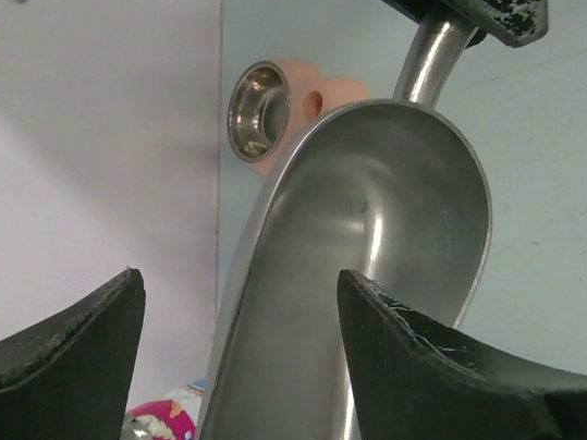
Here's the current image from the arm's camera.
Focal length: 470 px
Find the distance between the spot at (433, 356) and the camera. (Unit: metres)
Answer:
approximately 0.082 m
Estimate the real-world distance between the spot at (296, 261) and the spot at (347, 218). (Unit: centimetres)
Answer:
approximately 2.6 cm
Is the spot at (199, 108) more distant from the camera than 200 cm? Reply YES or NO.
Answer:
NO
